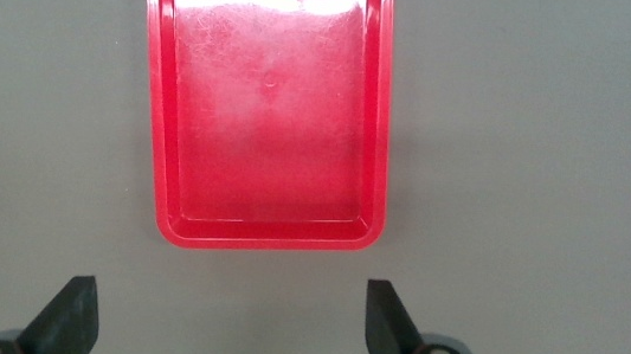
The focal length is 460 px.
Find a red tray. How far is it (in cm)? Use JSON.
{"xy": [270, 44], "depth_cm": 52.2}
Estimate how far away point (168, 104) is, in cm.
52.2
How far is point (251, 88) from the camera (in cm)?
53.1
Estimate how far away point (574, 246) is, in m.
0.547
